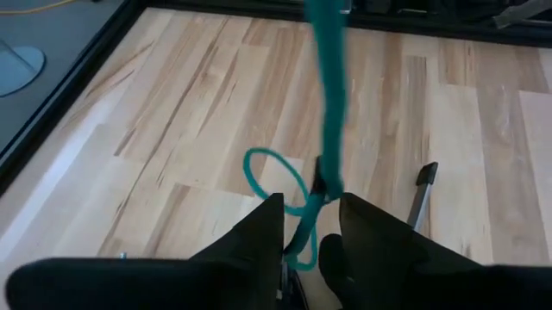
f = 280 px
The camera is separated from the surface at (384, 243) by 7 centimeters.
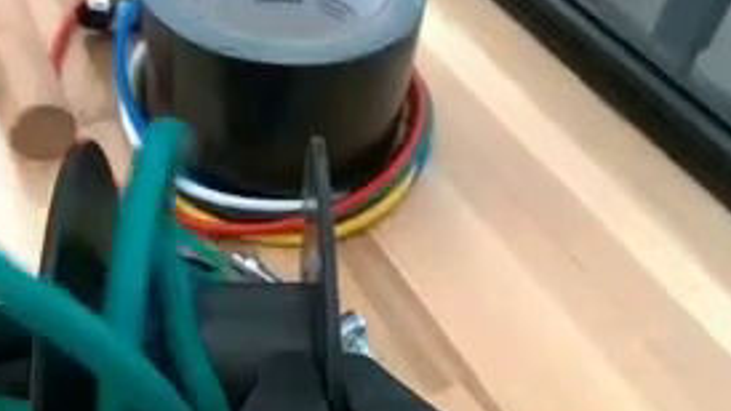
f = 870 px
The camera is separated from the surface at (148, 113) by 34 centimeters.
